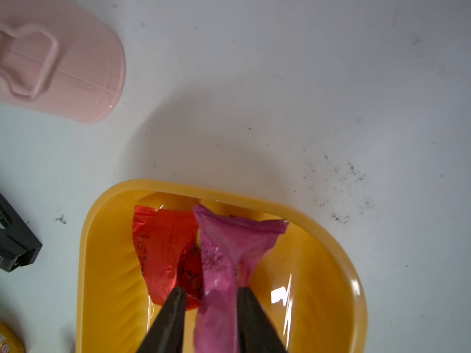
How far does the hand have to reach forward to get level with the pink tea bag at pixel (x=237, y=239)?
The pink tea bag at pixel (x=237, y=239) lies ahead of the gripper tips, along the gripper axis, by 21 mm.

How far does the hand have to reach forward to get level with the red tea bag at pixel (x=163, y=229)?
The red tea bag at pixel (x=163, y=229) lies ahead of the gripper tips, along the gripper axis, by 43 mm.

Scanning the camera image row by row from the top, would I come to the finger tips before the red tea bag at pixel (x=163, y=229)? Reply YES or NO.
NO.

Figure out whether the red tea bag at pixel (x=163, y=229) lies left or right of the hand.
With respect to the fingers, the red tea bag at pixel (x=163, y=229) is located on the left.

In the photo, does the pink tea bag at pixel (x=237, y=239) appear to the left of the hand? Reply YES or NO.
NO

